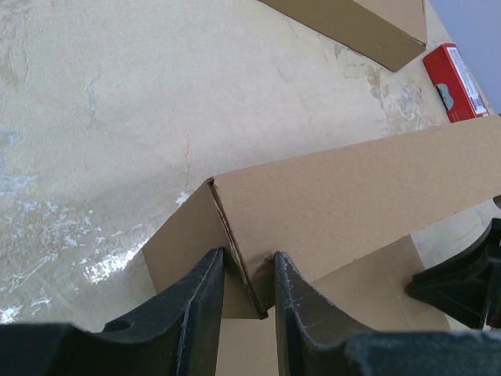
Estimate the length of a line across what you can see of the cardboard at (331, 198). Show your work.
Real size: about 29.9 cm
Endpoints: (156, 289), (493, 115)
Size in the image = sqrt((493 - 156)^2 + (289 - 115)^2) = 379 px
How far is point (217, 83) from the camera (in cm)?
37.5
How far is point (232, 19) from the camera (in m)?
0.411
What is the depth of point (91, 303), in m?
0.263
